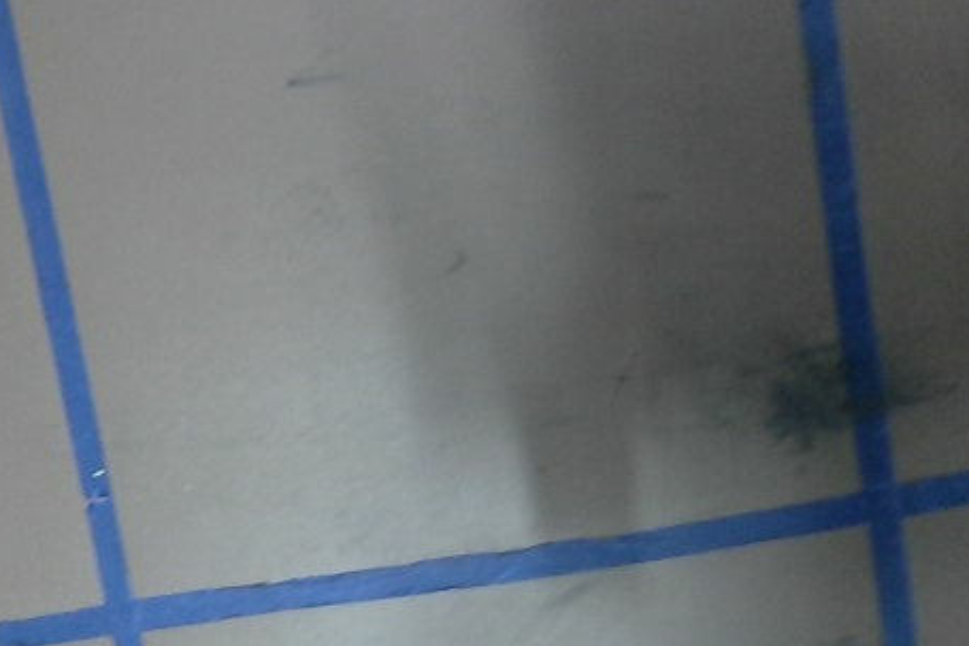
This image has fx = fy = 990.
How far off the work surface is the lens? 11.8 inches
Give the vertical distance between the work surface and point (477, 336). 0.0 inches
